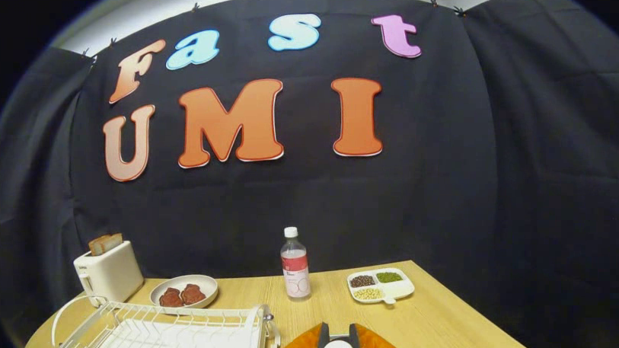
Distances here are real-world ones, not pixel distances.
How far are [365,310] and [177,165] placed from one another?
71.6 cm

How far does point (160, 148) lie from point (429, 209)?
915mm

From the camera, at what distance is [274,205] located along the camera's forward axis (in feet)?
2.381

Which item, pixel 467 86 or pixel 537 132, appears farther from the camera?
pixel 467 86

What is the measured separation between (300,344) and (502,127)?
927mm

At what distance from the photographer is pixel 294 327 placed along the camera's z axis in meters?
0.374

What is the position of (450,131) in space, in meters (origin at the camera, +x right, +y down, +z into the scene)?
(0.459, -0.188, 0.736)

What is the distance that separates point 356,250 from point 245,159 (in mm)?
466

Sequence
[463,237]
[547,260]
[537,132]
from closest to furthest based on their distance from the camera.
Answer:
[547,260] < [537,132] < [463,237]

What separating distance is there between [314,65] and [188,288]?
0.839 metres

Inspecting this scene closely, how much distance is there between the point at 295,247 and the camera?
49.8 cm

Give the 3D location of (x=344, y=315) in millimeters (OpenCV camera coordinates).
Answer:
(63, 310, 403)

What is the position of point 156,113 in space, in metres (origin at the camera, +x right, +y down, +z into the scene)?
(-0.536, -0.273, 0.738)

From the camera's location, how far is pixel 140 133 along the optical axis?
2.407 ft

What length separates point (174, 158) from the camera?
2.396 ft

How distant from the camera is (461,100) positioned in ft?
2.395

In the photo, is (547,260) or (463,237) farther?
(463,237)

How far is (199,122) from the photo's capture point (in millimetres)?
736

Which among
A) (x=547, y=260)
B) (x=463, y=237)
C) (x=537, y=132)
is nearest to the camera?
(x=547, y=260)

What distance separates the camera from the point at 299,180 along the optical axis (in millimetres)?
731

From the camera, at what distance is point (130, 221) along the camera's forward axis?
0.727 metres

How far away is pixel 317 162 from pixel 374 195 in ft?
0.678
